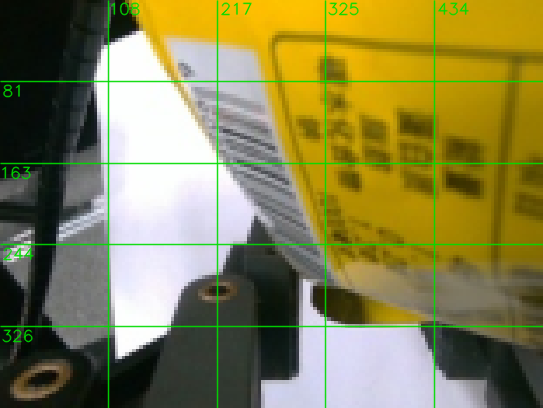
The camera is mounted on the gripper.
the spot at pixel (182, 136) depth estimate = 26.2 centimeters
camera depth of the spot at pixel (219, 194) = 22.4 centimeters
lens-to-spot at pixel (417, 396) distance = 14.0 centimeters
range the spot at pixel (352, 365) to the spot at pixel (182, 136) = 16.3 centimeters
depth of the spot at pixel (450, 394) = 13.7 centimeters
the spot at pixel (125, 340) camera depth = 19.1 centimeters
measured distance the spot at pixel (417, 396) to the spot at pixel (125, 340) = 11.6 centimeters
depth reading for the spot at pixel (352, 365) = 15.4 centimeters
